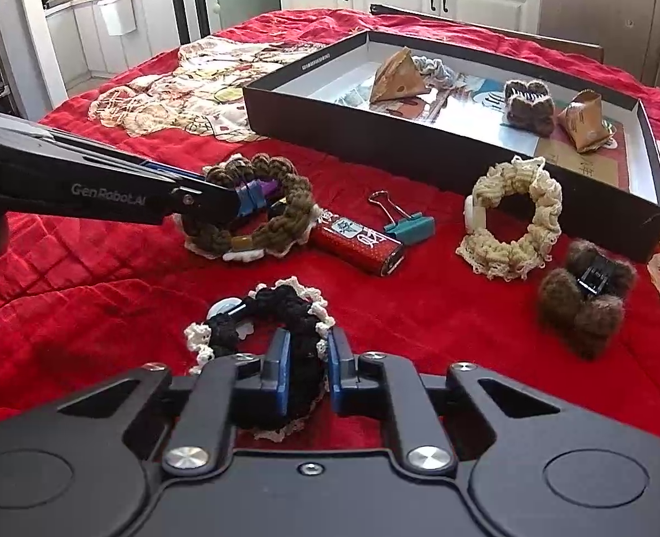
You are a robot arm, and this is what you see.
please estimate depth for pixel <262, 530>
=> Looks like 4.4 cm.
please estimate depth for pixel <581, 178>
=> Looks like 20.1 cm.
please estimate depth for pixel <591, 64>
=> Looks like 46.5 cm.
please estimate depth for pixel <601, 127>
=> Looks like 27.9 cm.
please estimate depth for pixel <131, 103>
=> Looks like 41.0 cm.
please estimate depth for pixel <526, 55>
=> Looks like 48.5 cm.
